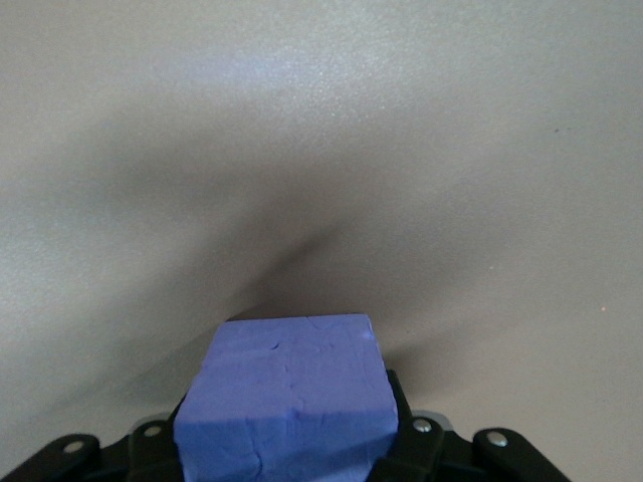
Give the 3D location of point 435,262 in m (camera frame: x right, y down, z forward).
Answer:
(0.044, 0.008, 0.155)

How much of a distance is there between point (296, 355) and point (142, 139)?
3.57 inches

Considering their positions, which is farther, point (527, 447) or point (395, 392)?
point (395, 392)

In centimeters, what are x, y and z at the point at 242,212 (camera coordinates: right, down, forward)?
(-3.0, -1.1, 14.3)

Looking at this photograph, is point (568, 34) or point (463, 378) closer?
point (568, 34)

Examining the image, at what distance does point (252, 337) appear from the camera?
140 millimetres

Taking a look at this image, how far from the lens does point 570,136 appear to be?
5.71 inches

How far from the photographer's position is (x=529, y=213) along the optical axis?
15.2 centimetres

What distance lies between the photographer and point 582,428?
0.185 metres

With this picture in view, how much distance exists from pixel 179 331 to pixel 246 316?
2.7 cm

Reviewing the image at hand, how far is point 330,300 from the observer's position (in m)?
0.156

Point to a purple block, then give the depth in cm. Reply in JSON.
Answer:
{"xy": [286, 387], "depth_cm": 11.1}

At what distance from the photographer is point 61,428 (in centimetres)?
16.2

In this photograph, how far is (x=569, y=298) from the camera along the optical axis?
165 millimetres

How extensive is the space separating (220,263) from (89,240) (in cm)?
4.8

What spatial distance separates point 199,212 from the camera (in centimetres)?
14.2

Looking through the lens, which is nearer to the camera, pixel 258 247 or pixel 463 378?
pixel 258 247

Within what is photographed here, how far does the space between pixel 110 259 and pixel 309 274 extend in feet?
0.246
